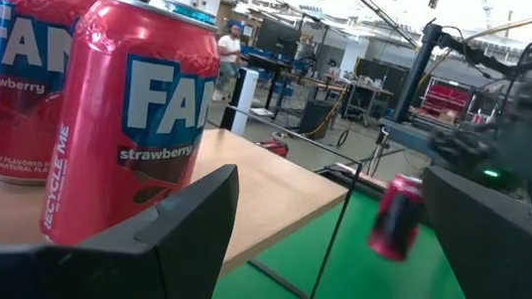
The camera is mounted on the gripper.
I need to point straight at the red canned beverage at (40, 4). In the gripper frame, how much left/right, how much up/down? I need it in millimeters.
Left by 148 mm, up by 57 mm.

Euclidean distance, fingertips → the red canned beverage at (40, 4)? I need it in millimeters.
~178 mm.

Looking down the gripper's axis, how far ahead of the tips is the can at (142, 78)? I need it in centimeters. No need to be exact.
~3 cm.

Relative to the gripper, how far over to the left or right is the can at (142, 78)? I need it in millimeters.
Left by 75 mm.

